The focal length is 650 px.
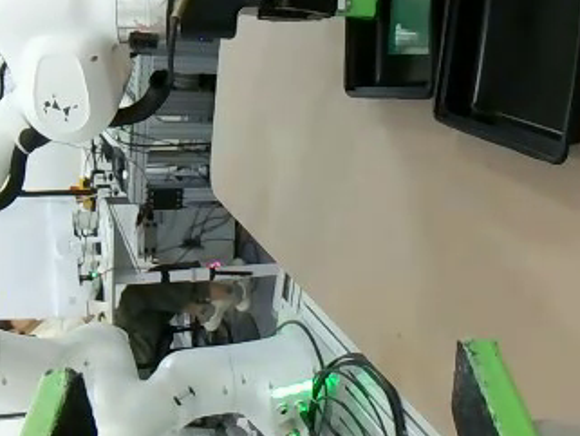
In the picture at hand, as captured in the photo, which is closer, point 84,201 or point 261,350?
point 261,350

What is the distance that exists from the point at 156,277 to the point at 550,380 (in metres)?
2.510

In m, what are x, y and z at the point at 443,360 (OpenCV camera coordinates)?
(0.126, 0.118, 0.525)

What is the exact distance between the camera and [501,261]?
45.9 cm

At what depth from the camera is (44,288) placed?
2541 mm

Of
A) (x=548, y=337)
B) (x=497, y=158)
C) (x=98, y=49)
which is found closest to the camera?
(x=548, y=337)

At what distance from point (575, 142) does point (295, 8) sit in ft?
0.878

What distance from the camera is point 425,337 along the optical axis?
549 mm

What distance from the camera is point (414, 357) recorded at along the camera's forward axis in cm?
56.5

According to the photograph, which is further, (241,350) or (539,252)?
(241,350)

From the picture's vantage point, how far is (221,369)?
3.274ft

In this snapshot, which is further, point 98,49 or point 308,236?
point 308,236

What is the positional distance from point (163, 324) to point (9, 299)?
2.642 ft

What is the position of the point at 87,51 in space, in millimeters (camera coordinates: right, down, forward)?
(-174, -142, 534)

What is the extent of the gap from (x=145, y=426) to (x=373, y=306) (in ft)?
1.508

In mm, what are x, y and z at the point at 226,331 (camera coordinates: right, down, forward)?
(-331, 595, 3400)

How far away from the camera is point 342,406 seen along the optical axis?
977 mm

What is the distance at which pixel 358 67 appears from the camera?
596mm

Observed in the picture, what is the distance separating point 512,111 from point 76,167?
2692 millimetres

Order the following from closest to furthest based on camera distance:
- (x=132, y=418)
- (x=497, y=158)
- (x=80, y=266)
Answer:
(x=497, y=158) < (x=132, y=418) < (x=80, y=266)

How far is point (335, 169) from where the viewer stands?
2.270ft

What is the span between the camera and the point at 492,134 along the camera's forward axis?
425 millimetres

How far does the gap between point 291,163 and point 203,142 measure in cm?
195.3
